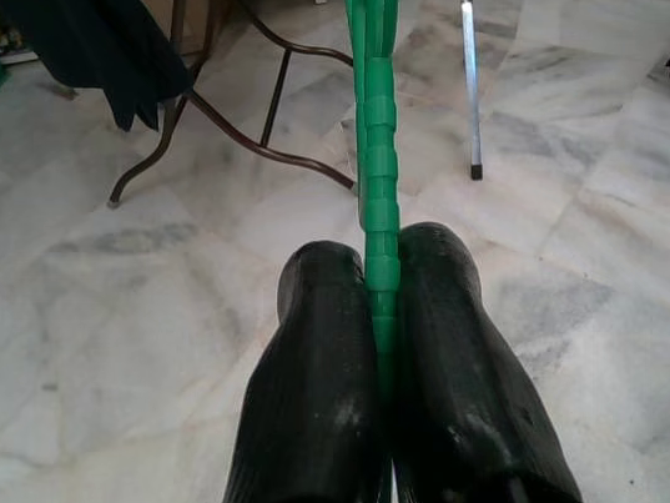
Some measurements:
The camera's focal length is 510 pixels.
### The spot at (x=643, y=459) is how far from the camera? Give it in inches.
About 27.3 inches

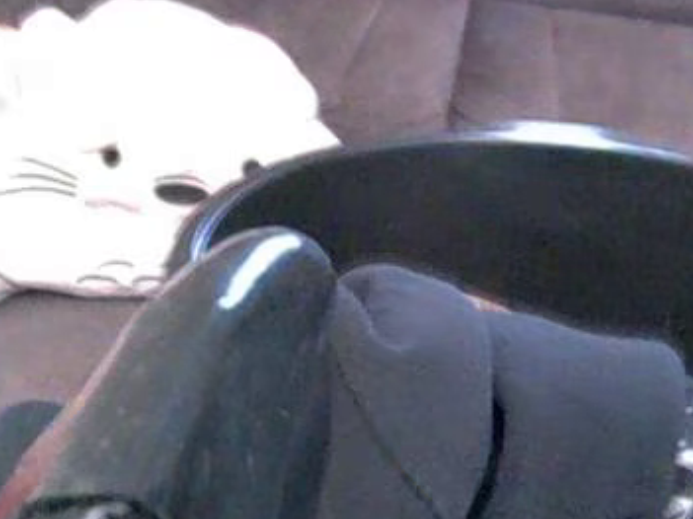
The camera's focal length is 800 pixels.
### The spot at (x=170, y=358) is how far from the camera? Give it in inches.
About 2.7 inches

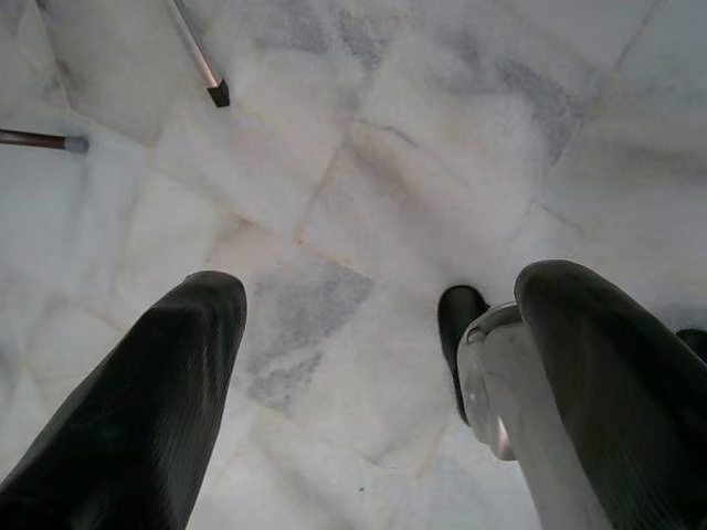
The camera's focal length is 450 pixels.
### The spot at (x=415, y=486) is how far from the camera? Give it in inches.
About 25.2 inches

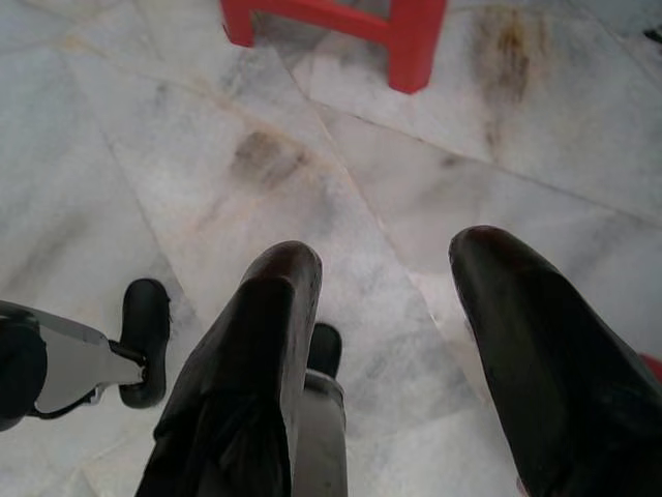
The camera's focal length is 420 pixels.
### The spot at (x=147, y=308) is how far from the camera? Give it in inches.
About 24.4 inches

